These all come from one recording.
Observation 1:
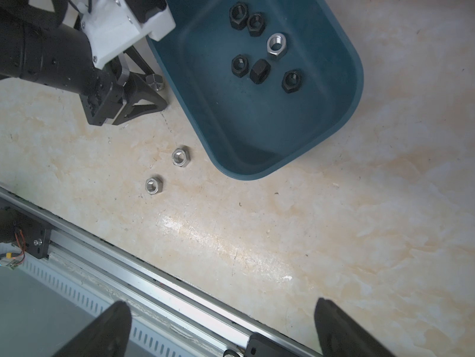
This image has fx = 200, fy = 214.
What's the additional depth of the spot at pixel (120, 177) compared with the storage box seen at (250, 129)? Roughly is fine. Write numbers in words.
five centimetres

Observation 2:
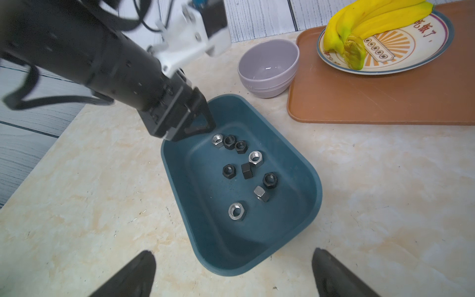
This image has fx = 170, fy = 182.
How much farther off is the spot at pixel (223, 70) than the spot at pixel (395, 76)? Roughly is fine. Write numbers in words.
seventeen centimetres

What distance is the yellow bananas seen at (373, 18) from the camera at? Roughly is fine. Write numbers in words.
twenty-nine centimetres

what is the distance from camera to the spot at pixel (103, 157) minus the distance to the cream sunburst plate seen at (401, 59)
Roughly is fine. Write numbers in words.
fourteen centimetres

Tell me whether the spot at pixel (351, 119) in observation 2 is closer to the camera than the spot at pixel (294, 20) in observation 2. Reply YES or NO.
YES

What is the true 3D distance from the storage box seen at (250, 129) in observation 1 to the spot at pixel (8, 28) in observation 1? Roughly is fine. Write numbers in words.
twenty-three centimetres

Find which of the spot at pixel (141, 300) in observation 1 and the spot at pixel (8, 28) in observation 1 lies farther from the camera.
the spot at pixel (141, 300) in observation 1

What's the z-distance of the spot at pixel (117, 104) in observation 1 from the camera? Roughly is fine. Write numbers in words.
twenty-two centimetres

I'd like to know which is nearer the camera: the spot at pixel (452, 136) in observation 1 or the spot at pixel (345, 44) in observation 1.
the spot at pixel (345, 44) in observation 1

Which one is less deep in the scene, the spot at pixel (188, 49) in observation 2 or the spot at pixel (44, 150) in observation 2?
the spot at pixel (188, 49) in observation 2

